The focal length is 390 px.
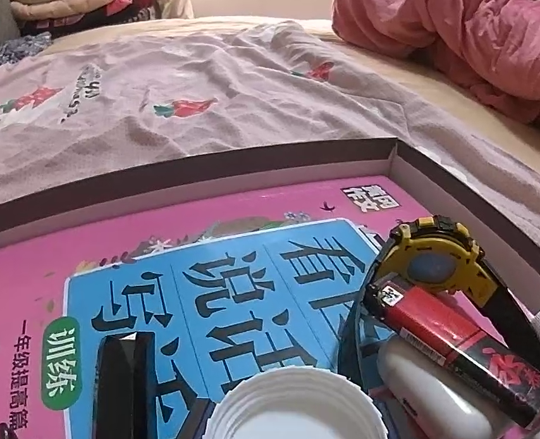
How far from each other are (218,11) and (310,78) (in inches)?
93.48

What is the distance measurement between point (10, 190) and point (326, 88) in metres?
0.392

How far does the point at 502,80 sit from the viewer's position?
23.49 inches

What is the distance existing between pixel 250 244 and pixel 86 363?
0.106 meters

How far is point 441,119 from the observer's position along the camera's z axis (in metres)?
0.400

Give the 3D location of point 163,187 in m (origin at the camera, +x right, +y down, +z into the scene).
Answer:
(-0.067, -0.022, 0.243)

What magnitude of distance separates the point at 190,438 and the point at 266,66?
616mm

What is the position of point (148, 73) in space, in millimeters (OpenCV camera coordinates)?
(-183, -229, 546)

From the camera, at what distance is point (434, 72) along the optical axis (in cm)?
81.7

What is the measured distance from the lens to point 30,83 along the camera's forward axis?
22.35 inches

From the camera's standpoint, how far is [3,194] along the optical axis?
0.277 m

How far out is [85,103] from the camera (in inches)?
17.46

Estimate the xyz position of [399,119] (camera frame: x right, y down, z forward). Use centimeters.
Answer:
(14.9, -12.4, 43.7)

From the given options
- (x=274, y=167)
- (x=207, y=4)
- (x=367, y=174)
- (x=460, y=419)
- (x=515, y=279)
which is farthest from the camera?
(x=207, y=4)

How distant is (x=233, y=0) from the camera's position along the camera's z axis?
8.220 feet

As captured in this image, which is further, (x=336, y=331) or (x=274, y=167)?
(x=274, y=167)

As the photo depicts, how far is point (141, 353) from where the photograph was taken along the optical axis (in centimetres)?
12.9

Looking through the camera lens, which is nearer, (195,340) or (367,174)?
(195,340)

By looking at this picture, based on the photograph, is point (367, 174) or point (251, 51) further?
point (251, 51)

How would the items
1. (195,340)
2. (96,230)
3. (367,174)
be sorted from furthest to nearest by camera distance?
1. (367,174)
2. (96,230)
3. (195,340)

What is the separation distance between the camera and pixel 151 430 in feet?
0.362

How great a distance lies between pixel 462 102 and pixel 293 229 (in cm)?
56.6

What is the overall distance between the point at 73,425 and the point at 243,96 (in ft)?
1.304
